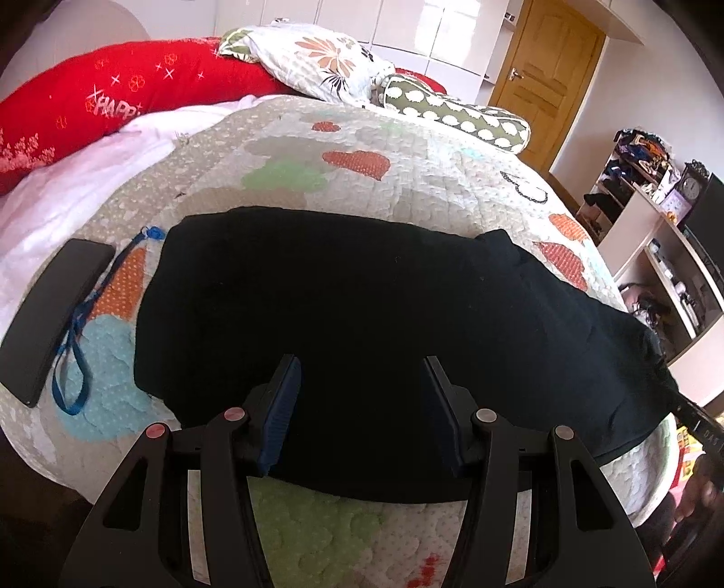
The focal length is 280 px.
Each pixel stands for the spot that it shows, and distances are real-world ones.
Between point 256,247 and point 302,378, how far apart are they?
0.259ft

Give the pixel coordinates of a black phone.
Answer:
(50,321)

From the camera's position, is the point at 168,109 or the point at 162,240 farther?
the point at 168,109

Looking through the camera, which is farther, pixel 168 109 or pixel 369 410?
pixel 168 109

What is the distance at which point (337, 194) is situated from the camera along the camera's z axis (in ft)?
0.895

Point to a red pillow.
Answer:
(113,99)

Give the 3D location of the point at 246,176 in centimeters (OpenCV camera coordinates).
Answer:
(-12.4, -13.3, 27.1)

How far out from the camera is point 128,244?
0.588 feet

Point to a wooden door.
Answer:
(543, 81)

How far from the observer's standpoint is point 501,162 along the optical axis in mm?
495

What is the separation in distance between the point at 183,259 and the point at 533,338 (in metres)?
0.236

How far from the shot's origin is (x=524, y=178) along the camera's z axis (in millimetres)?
465

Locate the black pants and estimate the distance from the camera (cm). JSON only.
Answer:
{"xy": [362, 316], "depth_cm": 15.6}

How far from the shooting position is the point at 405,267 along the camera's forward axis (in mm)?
181

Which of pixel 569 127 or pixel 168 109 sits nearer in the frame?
pixel 168 109

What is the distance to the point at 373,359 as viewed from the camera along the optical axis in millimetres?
143

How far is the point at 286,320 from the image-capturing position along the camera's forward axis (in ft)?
0.465

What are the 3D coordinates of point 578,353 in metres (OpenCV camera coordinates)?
(0.186, 0.048, 0.178)

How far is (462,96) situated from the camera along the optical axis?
158.3 centimetres

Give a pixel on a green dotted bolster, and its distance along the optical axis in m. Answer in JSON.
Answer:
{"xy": [457, 117], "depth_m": 0.556}

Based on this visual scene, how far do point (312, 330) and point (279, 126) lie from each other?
0.394 metres

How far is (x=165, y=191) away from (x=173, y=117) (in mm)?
327

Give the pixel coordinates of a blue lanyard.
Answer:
(76, 321)
